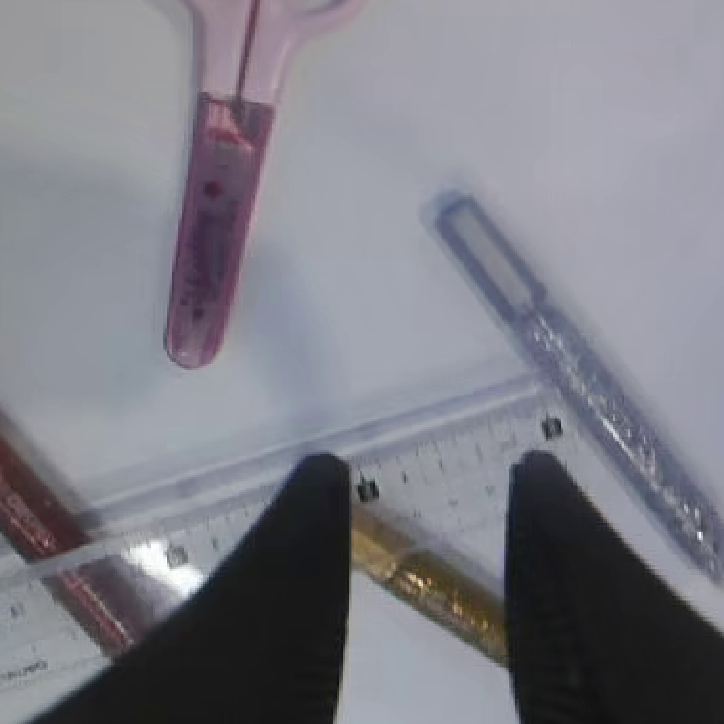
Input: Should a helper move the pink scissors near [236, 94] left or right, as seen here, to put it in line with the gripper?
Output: Right
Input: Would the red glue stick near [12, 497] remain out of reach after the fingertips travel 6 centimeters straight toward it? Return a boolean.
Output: True
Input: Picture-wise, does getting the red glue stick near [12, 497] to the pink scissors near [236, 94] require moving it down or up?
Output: Up
